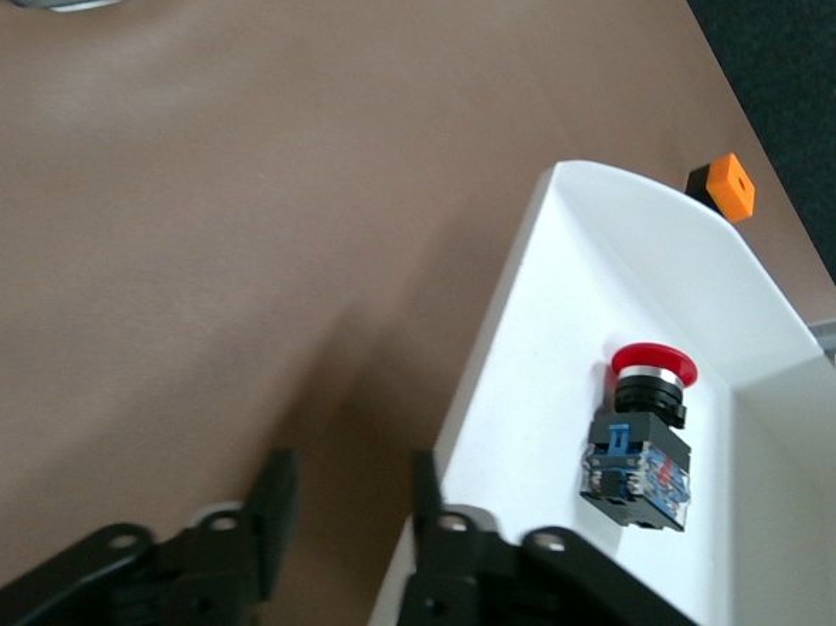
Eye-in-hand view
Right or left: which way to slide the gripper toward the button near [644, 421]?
right

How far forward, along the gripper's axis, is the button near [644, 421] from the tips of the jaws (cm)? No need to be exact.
about 8 centimeters

